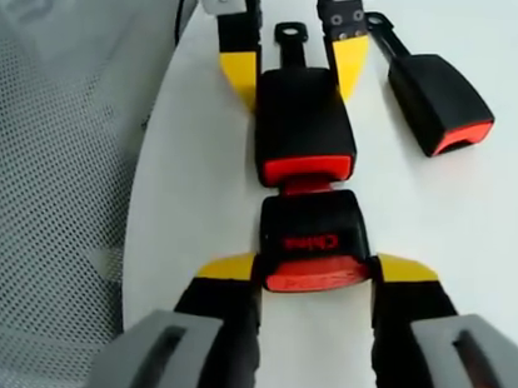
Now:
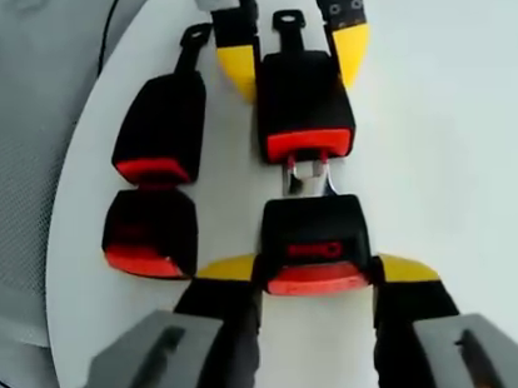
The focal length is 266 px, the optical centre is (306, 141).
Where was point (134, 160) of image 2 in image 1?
[295, 158]
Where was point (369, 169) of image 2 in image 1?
[484, 157]
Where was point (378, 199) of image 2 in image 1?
[495, 181]
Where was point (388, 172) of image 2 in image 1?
[496, 159]
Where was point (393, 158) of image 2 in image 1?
[496, 148]
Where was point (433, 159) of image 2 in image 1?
out of view
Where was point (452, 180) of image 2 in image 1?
out of view
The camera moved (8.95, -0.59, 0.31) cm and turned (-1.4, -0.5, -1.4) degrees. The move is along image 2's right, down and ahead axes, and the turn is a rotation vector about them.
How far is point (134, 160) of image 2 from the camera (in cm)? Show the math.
Match in image 1: (295, 158)
Lens distortion: too large to triangulate
Depth ≈ 12.3 cm
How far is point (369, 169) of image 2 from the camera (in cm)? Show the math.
Match in image 1: (484, 157)
Lens distortion: too large to triangulate
Depth ≈ 15.3 cm
